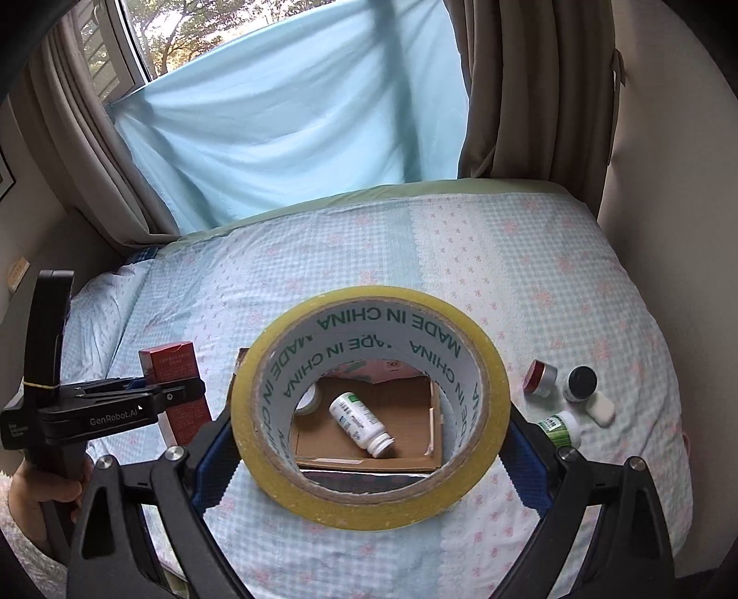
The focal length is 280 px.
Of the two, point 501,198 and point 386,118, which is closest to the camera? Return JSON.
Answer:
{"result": "point 501,198"}
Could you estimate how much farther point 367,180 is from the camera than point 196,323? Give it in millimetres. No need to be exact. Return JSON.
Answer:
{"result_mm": 329}
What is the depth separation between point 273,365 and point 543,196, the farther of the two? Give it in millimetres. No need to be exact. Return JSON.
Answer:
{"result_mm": 503}
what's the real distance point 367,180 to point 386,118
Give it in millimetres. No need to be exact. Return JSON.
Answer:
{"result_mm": 254}
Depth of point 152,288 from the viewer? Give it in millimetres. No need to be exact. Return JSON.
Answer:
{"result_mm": 766}
